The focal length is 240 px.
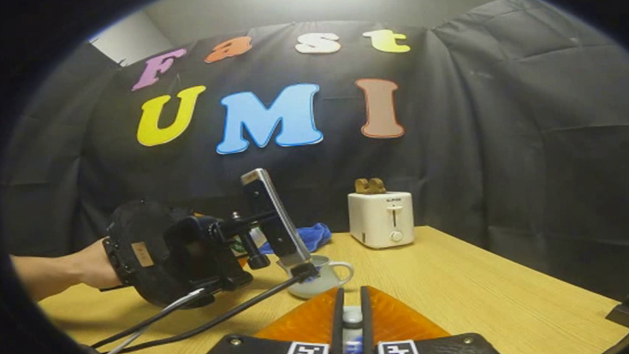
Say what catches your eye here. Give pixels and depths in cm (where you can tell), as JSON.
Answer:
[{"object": "blue cloth", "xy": [314, 233], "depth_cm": 63.6}, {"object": "white toaster", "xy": [379, 218], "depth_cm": 52.6}, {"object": "teapot lid", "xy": [352, 321]}]

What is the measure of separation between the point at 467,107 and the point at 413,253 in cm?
61.0

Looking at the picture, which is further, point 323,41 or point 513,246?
point 323,41

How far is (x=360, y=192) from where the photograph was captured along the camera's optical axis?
2.149 ft

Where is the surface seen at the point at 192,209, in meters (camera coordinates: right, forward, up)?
(-0.465, 0.803, -0.124)

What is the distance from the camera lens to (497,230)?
532 millimetres

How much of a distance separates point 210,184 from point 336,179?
0.456 meters

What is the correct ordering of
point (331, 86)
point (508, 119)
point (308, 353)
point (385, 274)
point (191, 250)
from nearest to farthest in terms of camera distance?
point (308, 353)
point (191, 250)
point (385, 274)
point (508, 119)
point (331, 86)

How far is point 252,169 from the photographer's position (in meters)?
0.799

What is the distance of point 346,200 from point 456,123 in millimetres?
506

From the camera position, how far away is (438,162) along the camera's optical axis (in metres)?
0.746

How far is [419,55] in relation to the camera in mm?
845

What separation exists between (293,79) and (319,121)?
0.791 feet

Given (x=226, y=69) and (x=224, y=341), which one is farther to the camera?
(x=226, y=69)

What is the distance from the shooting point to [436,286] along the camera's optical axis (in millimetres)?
274

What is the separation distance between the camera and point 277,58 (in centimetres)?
89.2

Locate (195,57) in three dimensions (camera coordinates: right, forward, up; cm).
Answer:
(-60.8, 93.6, 70.0)

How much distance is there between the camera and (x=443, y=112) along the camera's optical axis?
74.6 centimetres
